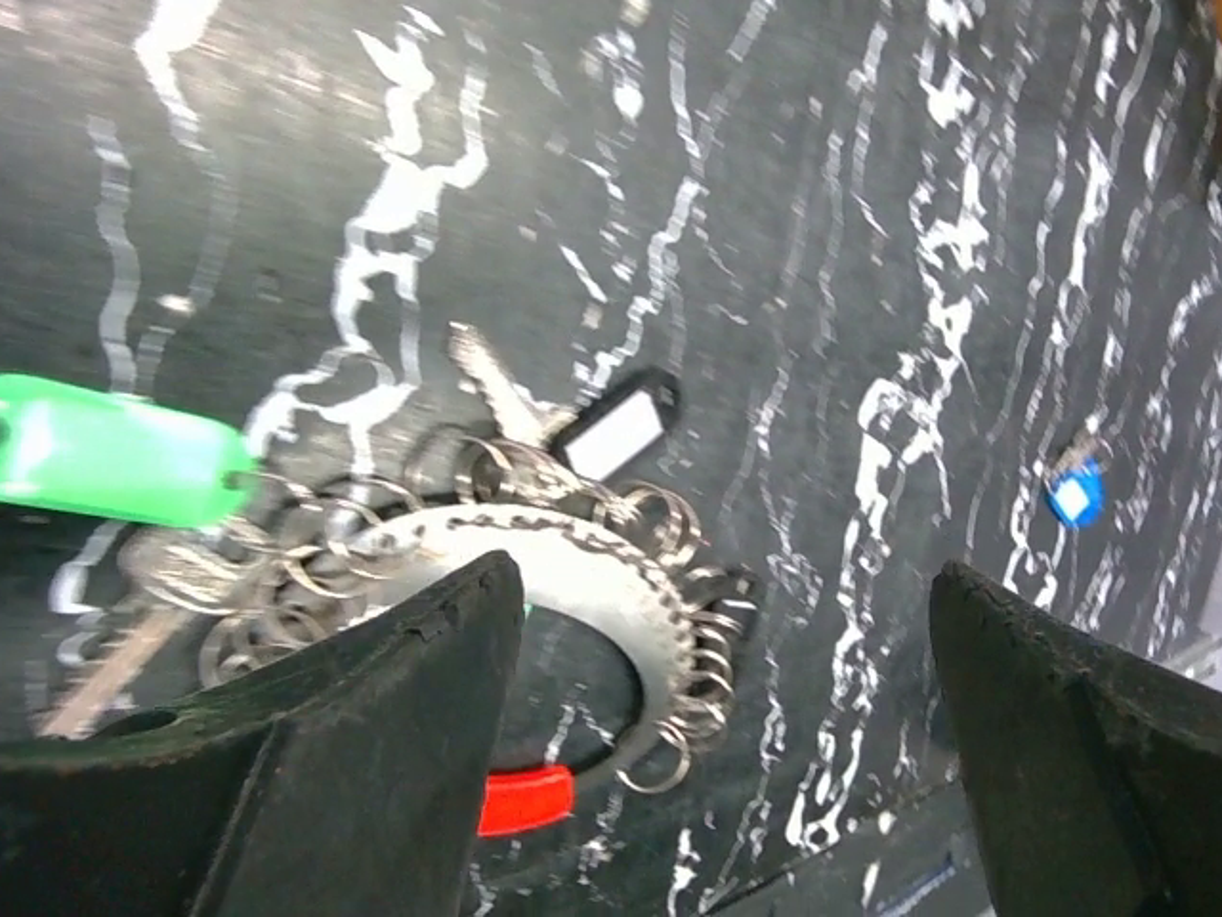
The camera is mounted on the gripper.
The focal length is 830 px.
Q: How long is the white-labelled tag, measured along its longest visible side?
A: 0.040 m
Q: Ignore everything else; how wide is the white-labelled tag?
A: 0.020 m
Q: Looking at this photo, what's the depth of the green key?
A: 0.138 m
